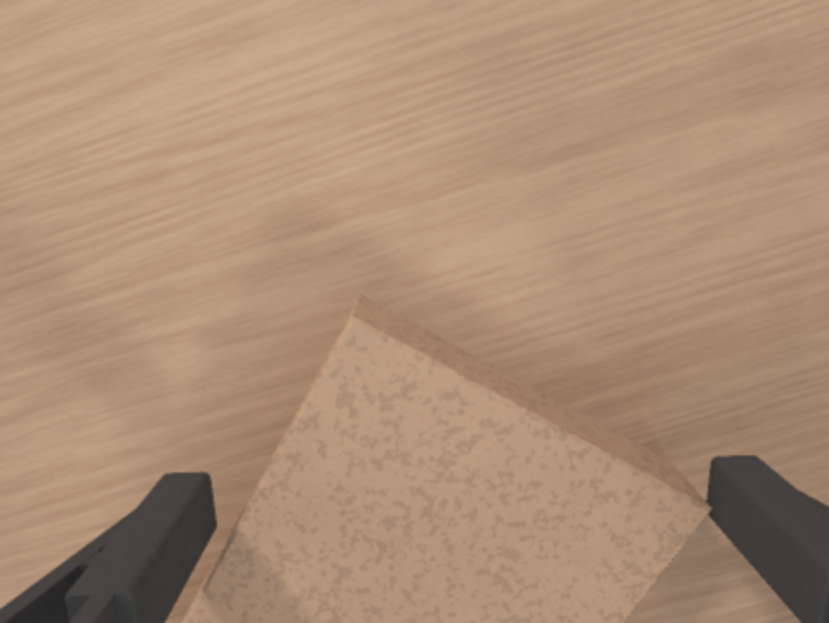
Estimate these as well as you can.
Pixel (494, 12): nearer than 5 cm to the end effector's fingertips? no
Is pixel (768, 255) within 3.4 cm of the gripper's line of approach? no
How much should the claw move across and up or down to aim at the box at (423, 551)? It needs 1 cm left and 1 cm down.
